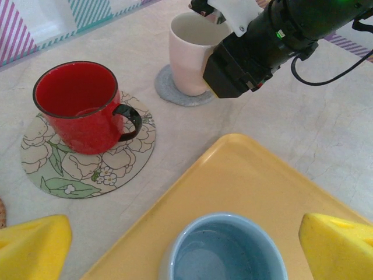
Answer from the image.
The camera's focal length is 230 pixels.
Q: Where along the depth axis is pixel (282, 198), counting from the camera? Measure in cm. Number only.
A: 29.1
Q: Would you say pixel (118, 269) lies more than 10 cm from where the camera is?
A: Yep.
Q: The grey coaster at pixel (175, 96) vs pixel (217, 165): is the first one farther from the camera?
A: Yep.
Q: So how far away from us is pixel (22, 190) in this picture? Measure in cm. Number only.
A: 27.2
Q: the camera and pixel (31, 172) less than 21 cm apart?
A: Nope.
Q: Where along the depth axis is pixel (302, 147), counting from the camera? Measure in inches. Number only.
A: 13.4
